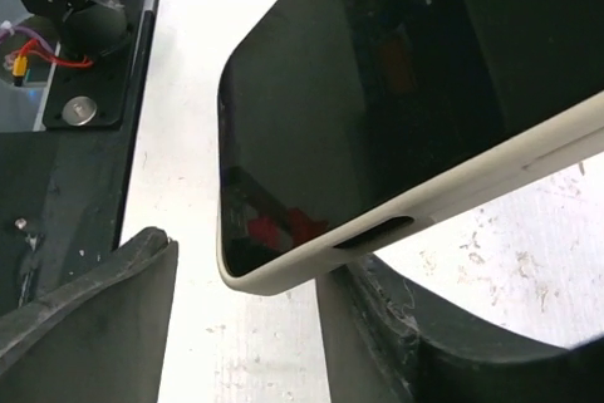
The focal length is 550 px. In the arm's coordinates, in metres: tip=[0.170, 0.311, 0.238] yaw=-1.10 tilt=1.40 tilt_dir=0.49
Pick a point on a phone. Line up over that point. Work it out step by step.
Phone: at (315, 126)
Spot straight below the gripper: (242, 241)
Offset right in the picture: about 0.021 m
Offset up in the picture: about 0.007 m
Picture right, in the arm's axes = (cos(yaw), sin(yaw)) = (cos(-1.10), sin(-1.10)) = (0.454, -0.891)
Picture up, in the arm's axes = (-sin(yaw), cos(yaw)) = (0.891, 0.454)
Move = offset right * picture right + offset up * picture up = 0.021 * (0.454, -0.891) + 0.007 * (0.891, 0.454) = (0.016, -0.016) m
New position = tip + move = (0.170, 0.311) + (0.016, -0.016) = (0.186, 0.295) m
Distance to move = sqrt(0.016^2 + (-0.016)^2) = 0.023 m
Lined up already (within 0.02 m)? 0.023 >= 0.02, so no
